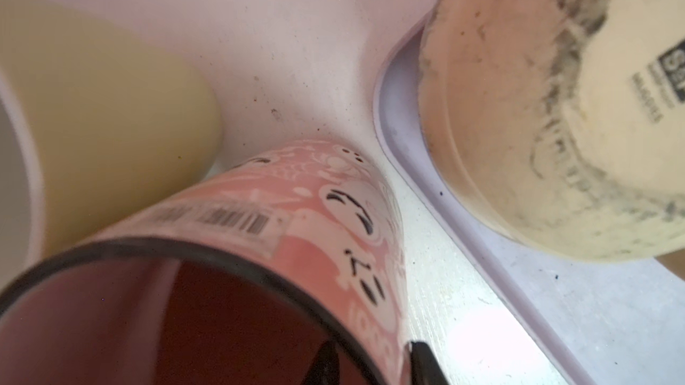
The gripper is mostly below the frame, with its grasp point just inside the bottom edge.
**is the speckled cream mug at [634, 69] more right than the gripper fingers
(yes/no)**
yes

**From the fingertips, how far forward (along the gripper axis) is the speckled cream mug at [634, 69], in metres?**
roughly 0.010 metres

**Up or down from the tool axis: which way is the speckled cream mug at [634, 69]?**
up

